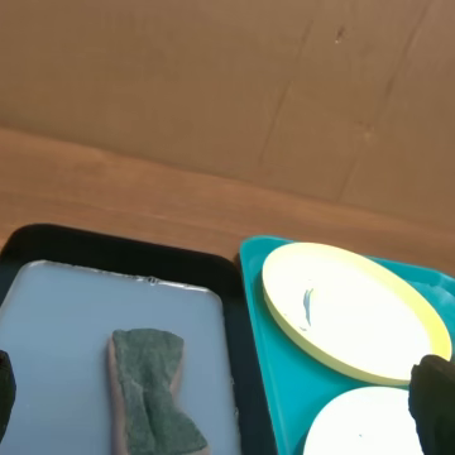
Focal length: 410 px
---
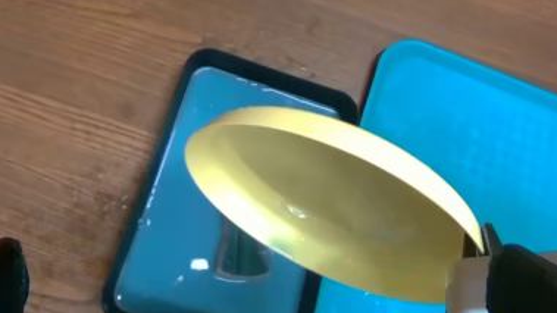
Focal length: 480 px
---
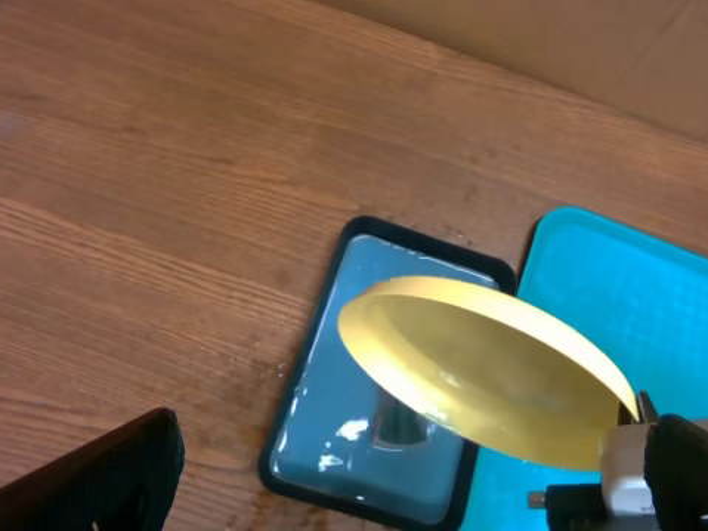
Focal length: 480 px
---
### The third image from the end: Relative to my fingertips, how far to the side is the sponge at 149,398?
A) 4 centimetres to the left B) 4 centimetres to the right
A

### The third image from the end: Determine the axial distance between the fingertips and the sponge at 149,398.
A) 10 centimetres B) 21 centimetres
A

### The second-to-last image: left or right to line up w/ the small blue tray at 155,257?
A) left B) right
A

